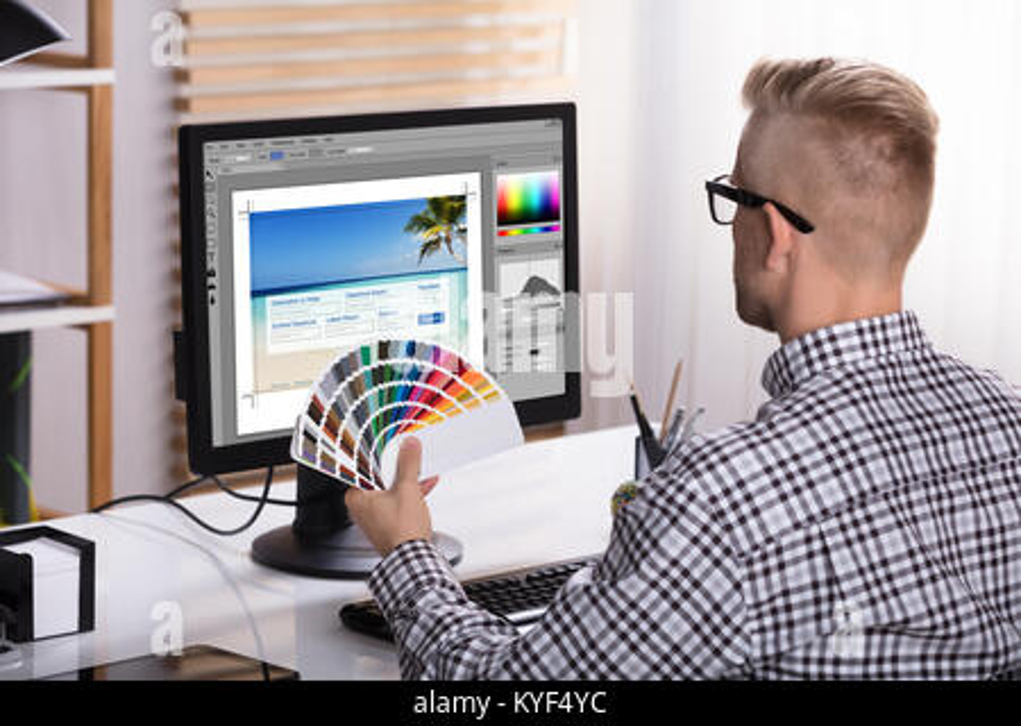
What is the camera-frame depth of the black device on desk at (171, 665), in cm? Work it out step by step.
Opposite edges: (47, 676), (300, 676)
Actual span across the line of sight ≈ 22.4 cm
Span in pixels = 300 − 47 = 253 px
Focal length ≈ 2640 px
Depth = focal length × actual span ÷ span in pixels = 2640 × 22.4 ÷ 253 = 233.7 cm
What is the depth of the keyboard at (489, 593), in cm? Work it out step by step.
Opposite edges: (340, 611), (595, 559)
Actual span across the line of sight ≈ 25.1 cm
Span in pixels = √((595 − 340)² + (611 − 559)²) = 260 px
Depth = focal length × actual span ÷ span in pixels = 2640 × 25.1 ÷ 260 = 254.9 cm
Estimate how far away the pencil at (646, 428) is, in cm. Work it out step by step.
Opposite edges: (634, 392), (658, 466)
Actual span across the line of sight ≈ 8.2 cm
Span in pixels = √((658 − 634)² + (466 − 392)²) = 78 px
Depth = focal length × actual span ÷ span in pixels = 2640 × 8.2 ÷ 78 = 277.5 cm
